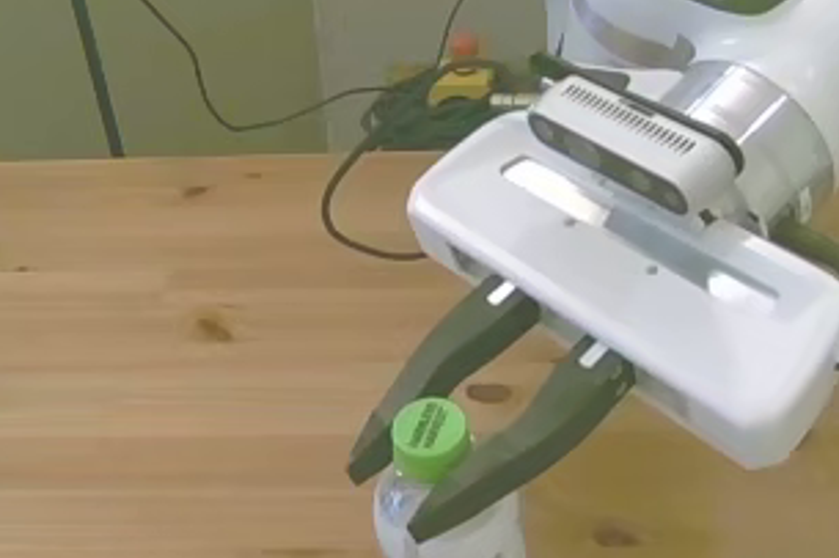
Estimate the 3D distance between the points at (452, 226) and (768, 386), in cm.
15.4
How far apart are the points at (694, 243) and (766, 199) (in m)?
0.034
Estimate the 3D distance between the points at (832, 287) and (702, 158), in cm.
7.0
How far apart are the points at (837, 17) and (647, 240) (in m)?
0.127
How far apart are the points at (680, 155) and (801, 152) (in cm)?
4.9
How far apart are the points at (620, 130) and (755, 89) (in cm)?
5.7
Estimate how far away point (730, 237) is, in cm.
42.6
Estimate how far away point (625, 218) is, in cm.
45.1
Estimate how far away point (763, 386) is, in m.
0.381
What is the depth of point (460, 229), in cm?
46.9
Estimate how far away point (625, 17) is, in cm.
49.2
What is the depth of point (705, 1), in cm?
46.3
